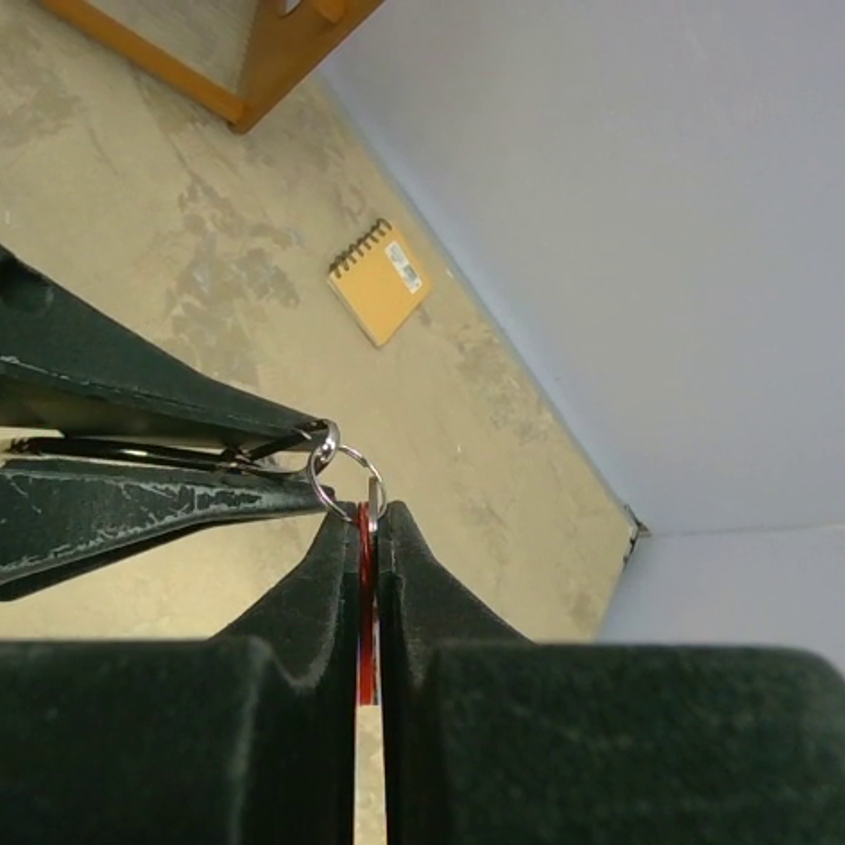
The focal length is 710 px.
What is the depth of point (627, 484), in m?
0.880
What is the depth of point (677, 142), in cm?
57.5
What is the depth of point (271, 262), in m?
0.589
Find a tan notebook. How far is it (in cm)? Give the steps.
Location: (376, 276)
Endpoints: (353, 244), (409, 316)
Size in pixels = √((409 − 353)² + (316 − 244)²) = 91 px
True size ≈ 8.5 cm
Distance from the camera = focal length × true size ÷ size in pixels = 710 × 8.5 ÷ 91 = 66.3 cm
